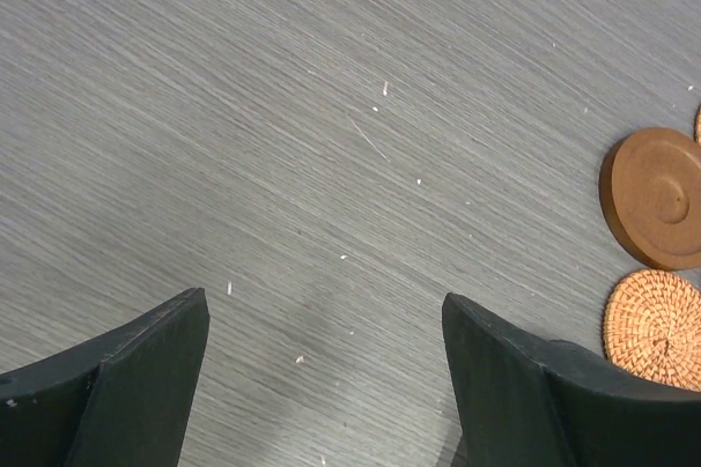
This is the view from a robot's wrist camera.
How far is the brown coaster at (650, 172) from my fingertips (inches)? About 12.3 in.
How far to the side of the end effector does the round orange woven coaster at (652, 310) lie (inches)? Right 9.0 in.
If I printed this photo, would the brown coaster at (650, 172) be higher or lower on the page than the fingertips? Higher.
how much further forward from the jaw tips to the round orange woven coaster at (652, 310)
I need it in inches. About 3.4 in.
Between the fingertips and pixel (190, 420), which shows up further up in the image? The fingertips.
